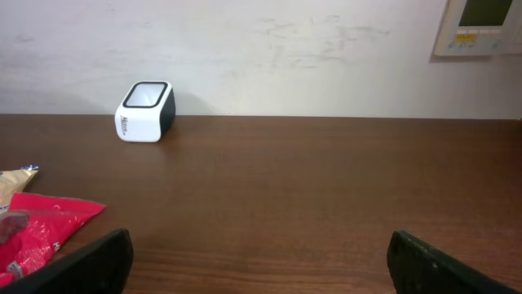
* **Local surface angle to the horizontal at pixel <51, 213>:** 26 degrees
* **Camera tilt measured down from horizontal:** 29 degrees
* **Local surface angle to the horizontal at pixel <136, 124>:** 87 degrees
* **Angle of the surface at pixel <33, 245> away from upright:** 63 degrees
